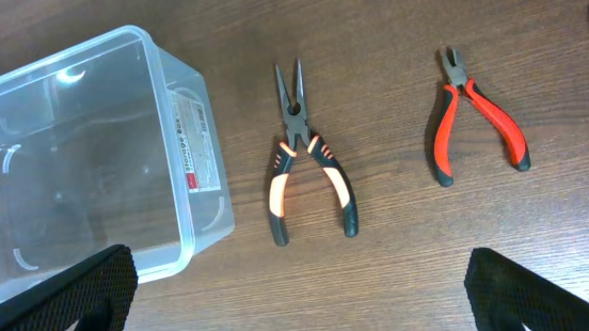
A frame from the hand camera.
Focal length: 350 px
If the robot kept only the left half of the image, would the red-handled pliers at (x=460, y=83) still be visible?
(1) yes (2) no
2
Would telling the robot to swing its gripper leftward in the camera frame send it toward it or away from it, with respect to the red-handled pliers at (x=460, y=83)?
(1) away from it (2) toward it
1
